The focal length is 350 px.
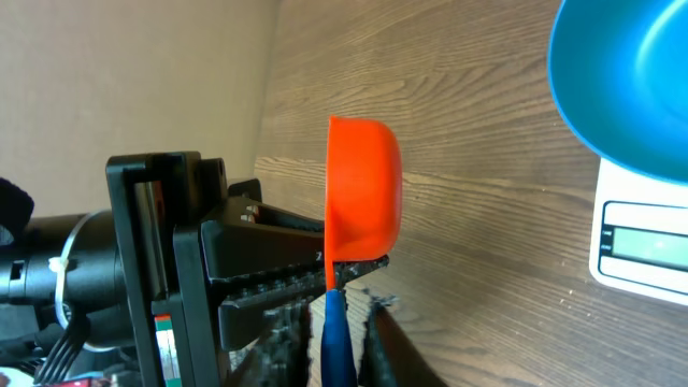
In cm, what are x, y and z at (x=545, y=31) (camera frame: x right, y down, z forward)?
(18.9, -14.8, 32.0)

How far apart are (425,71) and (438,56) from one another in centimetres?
2.3

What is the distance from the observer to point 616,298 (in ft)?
0.845

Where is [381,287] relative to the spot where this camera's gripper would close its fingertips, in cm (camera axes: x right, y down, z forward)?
(5.2, 8.9, 35.9)

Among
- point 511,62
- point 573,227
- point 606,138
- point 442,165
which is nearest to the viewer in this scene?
point 606,138

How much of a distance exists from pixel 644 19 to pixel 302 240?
10.25 inches

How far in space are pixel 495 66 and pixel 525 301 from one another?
0.232 m

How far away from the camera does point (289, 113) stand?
719mm

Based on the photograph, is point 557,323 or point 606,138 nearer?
point 606,138

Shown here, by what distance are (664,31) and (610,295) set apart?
0.184 meters

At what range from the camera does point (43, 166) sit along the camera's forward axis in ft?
2.018

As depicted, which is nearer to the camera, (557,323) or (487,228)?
(557,323)

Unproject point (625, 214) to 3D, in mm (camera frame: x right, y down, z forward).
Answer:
(199, 16, 242)

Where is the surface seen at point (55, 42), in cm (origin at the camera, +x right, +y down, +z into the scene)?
(-48.6, -25.5, 58.8)

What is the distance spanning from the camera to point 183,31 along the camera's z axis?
0.701 m

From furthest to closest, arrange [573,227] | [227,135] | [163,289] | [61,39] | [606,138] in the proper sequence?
[227,135], [61,39], [573,227], [606,138], [163,289]

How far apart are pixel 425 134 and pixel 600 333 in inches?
10.11

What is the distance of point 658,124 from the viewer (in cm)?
21.5

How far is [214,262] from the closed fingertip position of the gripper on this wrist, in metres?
0.050

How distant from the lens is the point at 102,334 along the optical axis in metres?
0.128

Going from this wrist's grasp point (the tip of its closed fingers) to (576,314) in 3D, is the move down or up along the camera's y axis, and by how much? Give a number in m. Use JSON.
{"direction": "down", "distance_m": 0.063}

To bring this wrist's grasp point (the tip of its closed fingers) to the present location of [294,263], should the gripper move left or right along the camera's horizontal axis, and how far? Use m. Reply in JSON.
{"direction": "left", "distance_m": 0.018}

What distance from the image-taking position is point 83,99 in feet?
2.061

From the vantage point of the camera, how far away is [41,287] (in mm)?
121

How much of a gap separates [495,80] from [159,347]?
1.197 ft

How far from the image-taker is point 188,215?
0.434 feet
